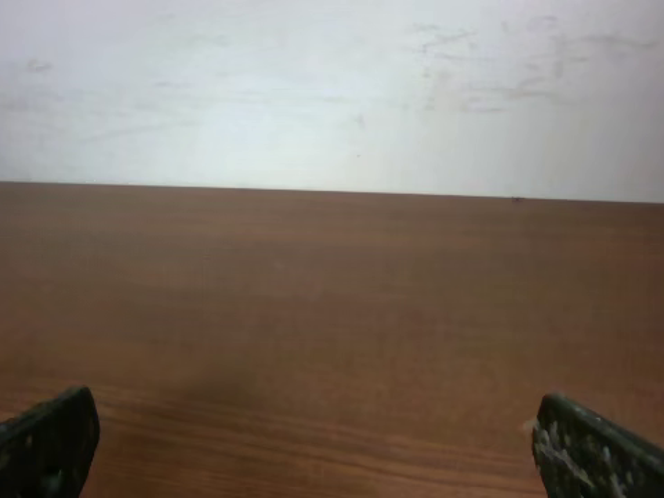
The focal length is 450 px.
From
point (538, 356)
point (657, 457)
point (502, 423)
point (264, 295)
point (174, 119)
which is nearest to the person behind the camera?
point (657, 457)

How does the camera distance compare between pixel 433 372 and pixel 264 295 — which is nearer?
pixel 433 372

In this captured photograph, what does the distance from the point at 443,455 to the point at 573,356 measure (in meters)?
0.14

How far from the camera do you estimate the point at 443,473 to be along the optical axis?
26.6 cm

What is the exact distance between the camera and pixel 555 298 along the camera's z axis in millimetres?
410

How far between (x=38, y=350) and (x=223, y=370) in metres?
0.16

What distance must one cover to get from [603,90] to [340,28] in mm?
315

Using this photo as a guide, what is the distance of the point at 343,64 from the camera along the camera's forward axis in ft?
1.82

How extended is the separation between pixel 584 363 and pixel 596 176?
0.33m

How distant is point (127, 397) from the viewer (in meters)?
0.32

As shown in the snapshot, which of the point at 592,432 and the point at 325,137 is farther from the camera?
the point at 325,137

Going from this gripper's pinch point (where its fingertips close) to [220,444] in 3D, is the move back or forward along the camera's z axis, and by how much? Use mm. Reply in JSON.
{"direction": "forward", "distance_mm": 190}

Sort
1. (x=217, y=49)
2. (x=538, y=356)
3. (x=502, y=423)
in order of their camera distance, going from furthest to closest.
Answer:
(x=217, y=49) > (x=538, y=356) > (x=502, y=423)

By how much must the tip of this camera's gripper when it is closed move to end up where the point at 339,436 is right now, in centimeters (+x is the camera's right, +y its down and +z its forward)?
(0.8, 8.6, 19.5)

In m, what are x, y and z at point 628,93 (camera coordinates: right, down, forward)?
(0.341, -0.179, 0.521)

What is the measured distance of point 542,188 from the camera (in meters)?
0.59

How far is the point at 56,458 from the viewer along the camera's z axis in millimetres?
79

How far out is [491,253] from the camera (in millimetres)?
480

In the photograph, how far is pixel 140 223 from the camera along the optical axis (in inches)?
22.39

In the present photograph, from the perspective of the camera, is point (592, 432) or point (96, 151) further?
point (96, 151)

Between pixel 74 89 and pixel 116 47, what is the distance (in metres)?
0.10

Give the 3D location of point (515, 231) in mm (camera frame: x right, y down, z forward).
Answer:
(210, -20, 521)

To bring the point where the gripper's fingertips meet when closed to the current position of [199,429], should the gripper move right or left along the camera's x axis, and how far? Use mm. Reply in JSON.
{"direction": "left", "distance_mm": 85}

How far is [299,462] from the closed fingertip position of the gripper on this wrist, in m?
0.20

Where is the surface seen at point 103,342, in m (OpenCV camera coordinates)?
(-0.193, 0.079, 0.372)

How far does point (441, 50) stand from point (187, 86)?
1.088ft

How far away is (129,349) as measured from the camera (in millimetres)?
365
